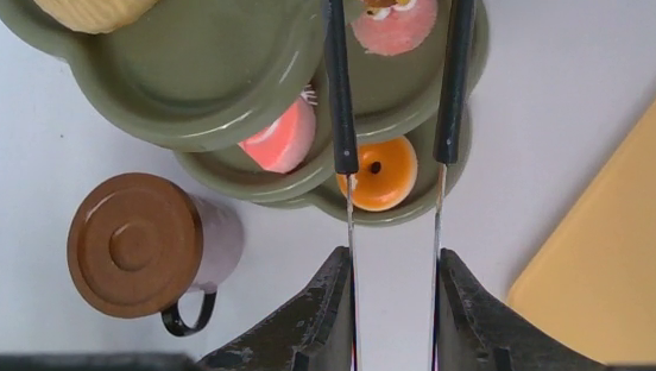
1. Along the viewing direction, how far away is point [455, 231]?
425 mm
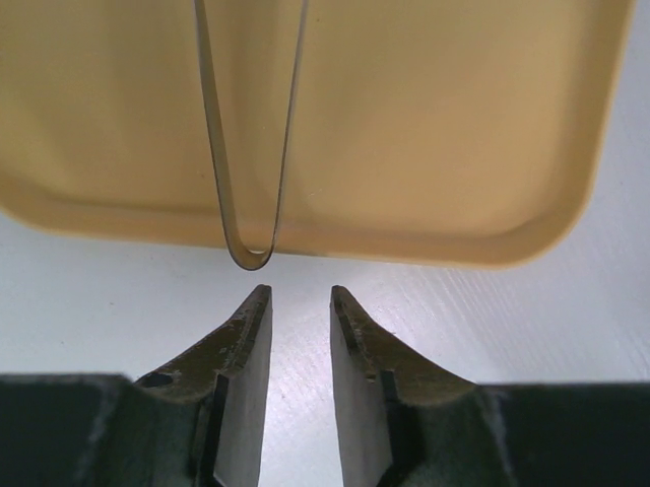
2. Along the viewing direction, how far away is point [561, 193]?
177 mm
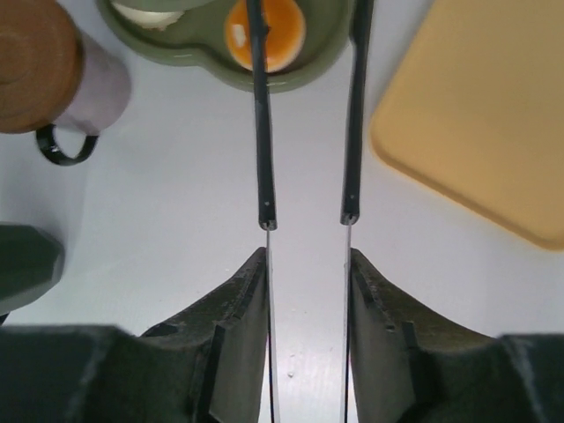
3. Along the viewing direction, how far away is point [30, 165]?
383 mm
